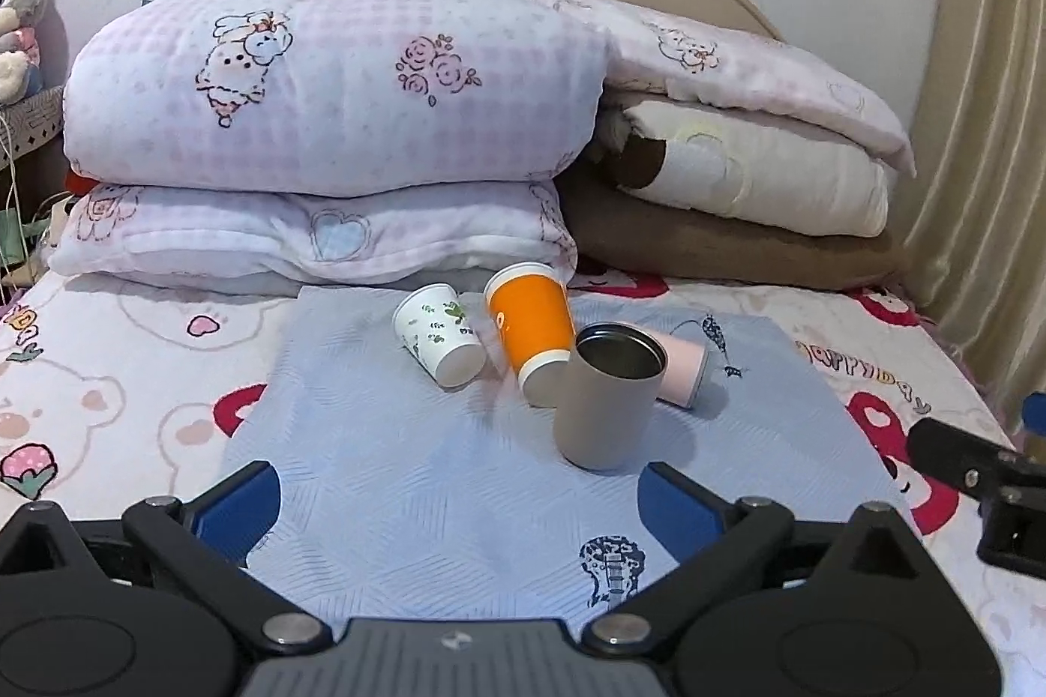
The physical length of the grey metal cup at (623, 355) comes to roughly 4.8 in.
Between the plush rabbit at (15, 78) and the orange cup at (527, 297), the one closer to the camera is the orange cup.
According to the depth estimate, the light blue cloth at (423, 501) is 16.2 in from the camera.
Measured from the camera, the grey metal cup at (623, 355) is 17.2 in away.
